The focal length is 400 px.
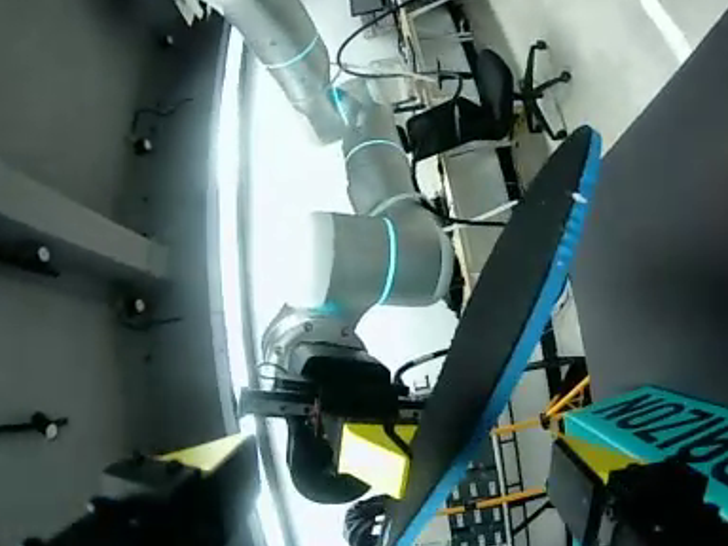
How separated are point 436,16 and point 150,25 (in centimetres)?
302.0

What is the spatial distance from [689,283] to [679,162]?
157mm

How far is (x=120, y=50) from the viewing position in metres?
2.774

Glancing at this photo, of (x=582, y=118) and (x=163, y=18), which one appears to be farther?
(x=163, y=18)

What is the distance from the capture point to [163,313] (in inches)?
124.92

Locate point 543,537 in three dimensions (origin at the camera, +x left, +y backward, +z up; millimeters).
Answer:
(-1402, -2446, -2111)

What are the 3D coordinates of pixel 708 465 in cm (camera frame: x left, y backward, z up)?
(-30.2, -22.3, -16.6)

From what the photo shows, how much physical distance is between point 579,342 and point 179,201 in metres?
3.513

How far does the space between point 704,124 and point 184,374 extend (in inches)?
137.51

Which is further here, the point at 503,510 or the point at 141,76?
the point at 141,76

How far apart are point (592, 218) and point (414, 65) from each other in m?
2.738

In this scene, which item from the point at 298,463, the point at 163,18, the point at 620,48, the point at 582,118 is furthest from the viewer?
the point at 163,18

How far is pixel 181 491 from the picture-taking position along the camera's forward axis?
0.212 ft

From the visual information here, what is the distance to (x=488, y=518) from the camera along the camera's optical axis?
228.6 cm

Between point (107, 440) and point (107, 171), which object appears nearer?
point (107, 440)

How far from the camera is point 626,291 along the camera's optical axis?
56.4cm

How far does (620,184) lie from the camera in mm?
531

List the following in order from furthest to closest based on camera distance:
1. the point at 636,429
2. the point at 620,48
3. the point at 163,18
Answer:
1. the point at 163,18
2. the point at 620,48
3. the point at 636,429

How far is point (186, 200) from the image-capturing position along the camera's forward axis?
132.08 inches

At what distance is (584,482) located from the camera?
0.068 meters

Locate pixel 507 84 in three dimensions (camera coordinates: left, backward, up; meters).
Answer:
(-0.761, -1.931, 1.057)

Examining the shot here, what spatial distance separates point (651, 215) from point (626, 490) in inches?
21.61

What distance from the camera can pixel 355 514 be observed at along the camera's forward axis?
2186mm
